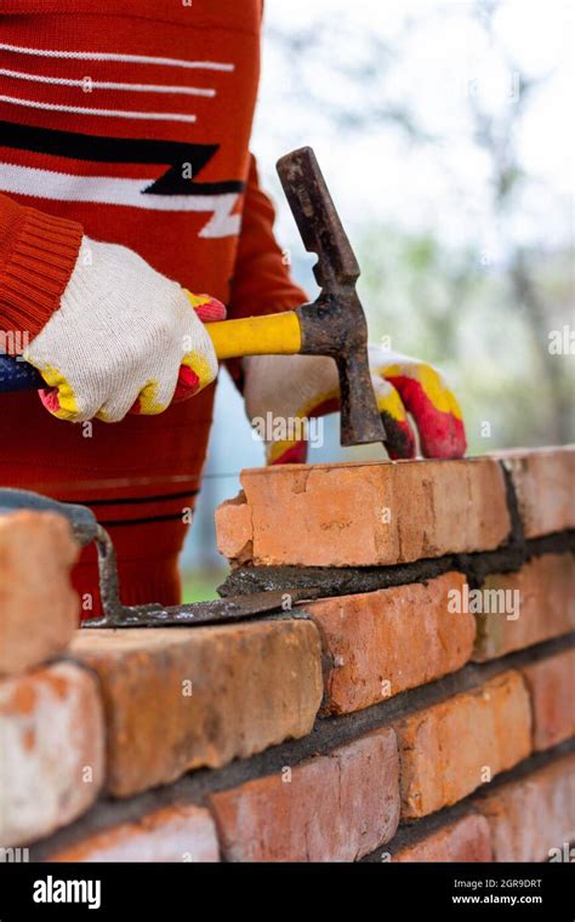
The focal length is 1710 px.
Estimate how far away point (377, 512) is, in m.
1.11
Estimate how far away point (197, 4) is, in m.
1.17
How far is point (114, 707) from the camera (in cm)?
85.2
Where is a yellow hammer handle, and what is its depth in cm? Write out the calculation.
Location: (256, 336)
Endpoints: (211, 339), (300, 333)
Size in the image = √((300 − 211)² + (339 − 333)²) = 89 px
Real size ≈ 6.0 cm
Distance = focal length × real size ÷ size in the image = 1710 × 6.0 ÷ 89 = 115.3 cm
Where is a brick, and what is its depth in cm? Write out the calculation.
Location: (364, 513)
Endpoints: (216, 523), (505, 504)
Size in the image = √((505 − 216)² + (523 − 504)²) = 290 px
Real size ≈ 19.2 cm
Distance = focal length × real size ÷ size in the image = 1710 × 19.2 ÷ 290 = 113.2 cm
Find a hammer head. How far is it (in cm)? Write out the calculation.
Location: (335, 297)
Endpoints: (299, 149), (364, 443)
Size in the image = √((364 − 299)² + (443 − 149)²) = 301 px
Real size ≈ 21.2 cm
Distance = focal length × real size ÷ size in the image = 1710 × 21.2 ÷ 301 = 120.4 cm
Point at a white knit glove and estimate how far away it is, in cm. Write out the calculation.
Location: (123, 339)
Endpoints: (43, 375), (215, 300)
Size in the image = √((215 − 43)² + (375 − 300)²) = 188 px
Real size ≈ 11.5 cm
Distance = focal length × real size ÷ size in the image = 1710 × 11.5 ÷ 188 = 104.6 cm
